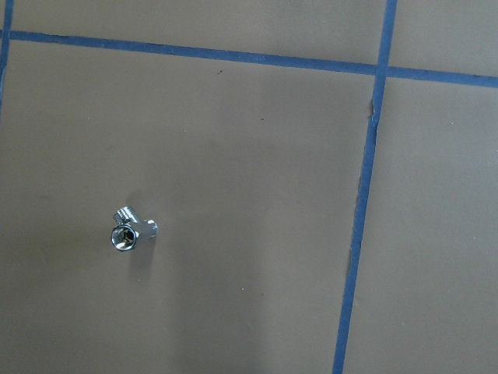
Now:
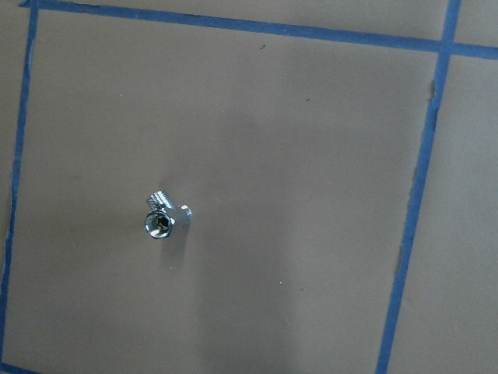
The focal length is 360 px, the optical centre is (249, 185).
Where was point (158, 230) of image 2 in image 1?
[123, 243]
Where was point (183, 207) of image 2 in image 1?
[149, 222]
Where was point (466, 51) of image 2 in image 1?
[399, 74]
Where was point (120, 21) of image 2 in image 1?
[87, 50]
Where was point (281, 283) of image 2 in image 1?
[243, 289]
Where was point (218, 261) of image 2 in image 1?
[184, 271]
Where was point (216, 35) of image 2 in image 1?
[177, 62]
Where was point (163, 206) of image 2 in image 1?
[129, 221]
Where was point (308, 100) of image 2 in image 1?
[262, 119]
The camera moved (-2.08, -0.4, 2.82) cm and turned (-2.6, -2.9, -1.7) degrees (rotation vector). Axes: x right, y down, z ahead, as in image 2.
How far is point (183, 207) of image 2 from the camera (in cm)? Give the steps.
In image 1: (149, 222)
Lens distortion: small
With the camera's turn undone = (149, 222) rotated by (2.6, 2.9, 1.7) degrees = (168, 203)
Parallax in x = 168 - 183 = -15 px
Pixels from centre = 168 - 249 = -81 px
Depth = (focal length × move right - pixels from centre × move ahead) / parallax = (360 × (-2.08) - (-81) × 2.82) / (-15) = (-748.8 - (-228.42)) / (-15) = -520.38 / (-15) = 34.7 cm
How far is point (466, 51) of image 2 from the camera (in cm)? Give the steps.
In image 1: (399, 74)
Lens distortion: small
With the camera's turn undone = (399, 74) rotated by (2.6, 2.9, 1.7) degrees = (427, 58)
Parallax in x = 427 - 466 = -39 px
Pixels from centre = 427 - 249 = 178 px
Depth = (focal length × move right - pixels from centre × move ahead) / parallax = (360 × (-2.08) - 178 × 2.82) / (-39) = (-748.8 - 501.96) / (-39) = -1250.76 / (-39) = 32.1 cm
